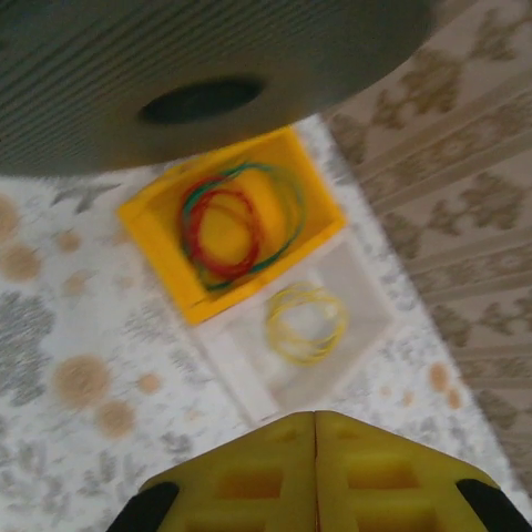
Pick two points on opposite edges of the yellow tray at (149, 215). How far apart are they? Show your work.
Real span ≈ 18.1 cm
Edges: (155, 269), (312, 165)
Span in pixels = sqrt((312 - 155)^2 + (269 - 165)^2) = 188 px
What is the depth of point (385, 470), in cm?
7.2
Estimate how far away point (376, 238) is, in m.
0.576
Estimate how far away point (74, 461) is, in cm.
33.3
